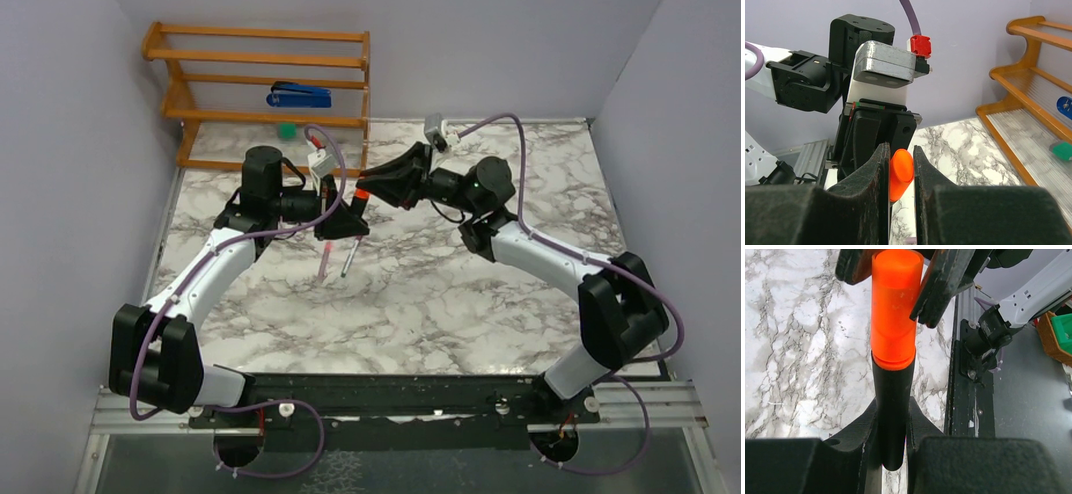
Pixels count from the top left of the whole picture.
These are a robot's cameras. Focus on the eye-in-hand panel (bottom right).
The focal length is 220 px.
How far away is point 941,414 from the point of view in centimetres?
46.4

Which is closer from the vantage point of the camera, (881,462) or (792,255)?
(881,462)

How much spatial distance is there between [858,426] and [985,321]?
485 mm

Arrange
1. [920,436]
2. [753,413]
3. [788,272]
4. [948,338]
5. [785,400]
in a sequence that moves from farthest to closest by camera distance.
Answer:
[948,338] → [788,272] → [785,400] → [753,413] → [920,436]

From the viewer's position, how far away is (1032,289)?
16.59 inches

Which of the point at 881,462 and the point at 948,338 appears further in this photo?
the point at 948,338

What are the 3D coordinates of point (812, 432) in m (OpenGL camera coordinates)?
(-0.146, -0.093, -0.328)

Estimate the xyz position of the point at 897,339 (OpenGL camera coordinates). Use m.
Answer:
(-0.004, 0.010, -0.068)

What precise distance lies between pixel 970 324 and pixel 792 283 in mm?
476

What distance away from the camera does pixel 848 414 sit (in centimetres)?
36.7

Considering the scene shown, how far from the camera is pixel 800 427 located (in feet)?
1.060

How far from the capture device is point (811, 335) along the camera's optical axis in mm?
398

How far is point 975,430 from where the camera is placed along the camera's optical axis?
0.487 m

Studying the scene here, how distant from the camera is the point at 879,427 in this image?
0.101 meters

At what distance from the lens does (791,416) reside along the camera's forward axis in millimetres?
324

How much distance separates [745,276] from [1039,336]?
3.046ft

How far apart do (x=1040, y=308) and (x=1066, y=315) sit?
1.763 ft
